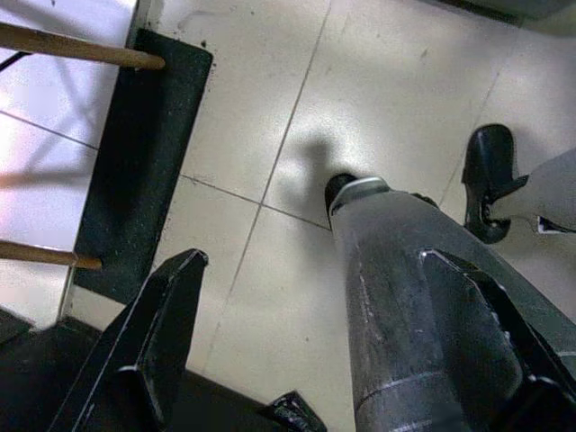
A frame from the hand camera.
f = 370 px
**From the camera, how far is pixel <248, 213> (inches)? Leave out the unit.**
25.9

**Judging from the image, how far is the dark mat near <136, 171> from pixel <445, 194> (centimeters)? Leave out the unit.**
52.9

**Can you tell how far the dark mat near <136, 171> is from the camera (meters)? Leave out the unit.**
0.636

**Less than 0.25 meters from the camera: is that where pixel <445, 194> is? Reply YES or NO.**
NO

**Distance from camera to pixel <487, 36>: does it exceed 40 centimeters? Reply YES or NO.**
YES

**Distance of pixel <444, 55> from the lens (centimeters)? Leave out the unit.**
57.2

